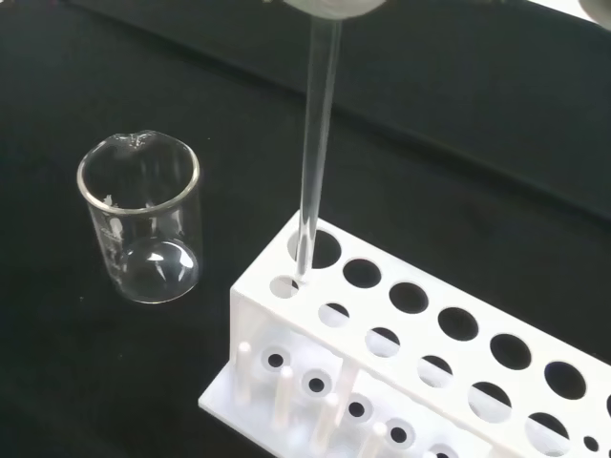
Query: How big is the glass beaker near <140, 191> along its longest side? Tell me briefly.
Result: Best guess, 11.4 centimeters.
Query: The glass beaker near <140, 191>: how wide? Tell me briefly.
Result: 6.2 centimeters wide.
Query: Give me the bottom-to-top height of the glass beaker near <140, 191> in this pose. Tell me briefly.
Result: It's 10.0 centimeters tall.
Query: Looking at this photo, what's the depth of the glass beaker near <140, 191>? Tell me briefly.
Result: 38.3 centimeters, roughly.
